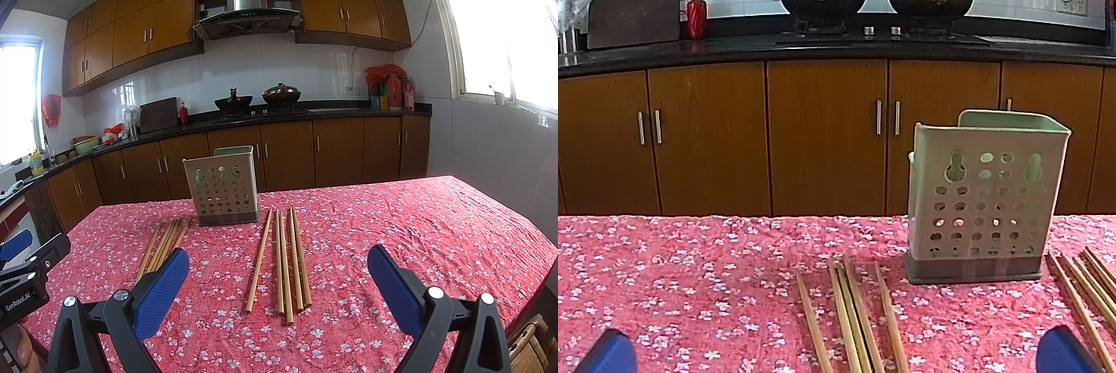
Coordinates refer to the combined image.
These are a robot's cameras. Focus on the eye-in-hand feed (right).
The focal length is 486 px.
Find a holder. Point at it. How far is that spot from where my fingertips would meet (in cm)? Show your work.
Where the fingertips would meet: at (837, 327), depth ~ 13.1 cm
Holder: at (987, 199), depth ~ 39.1 cm
Forward = object depth - fingertip depth = 39.1 - 13.1 = 26.0 cm
Right of the fingertips ~ 12.4 cm
Down from the fingertips ~ -3.6 cm
Total distance = sqrt(forward**2 + right**2 + down**2) = sqrt(26.0**2 + 12.4**2 + (-3.6)**2) = 29.0 cm
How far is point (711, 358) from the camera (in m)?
0.32
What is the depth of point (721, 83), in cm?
142.5
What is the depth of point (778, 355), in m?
0.33
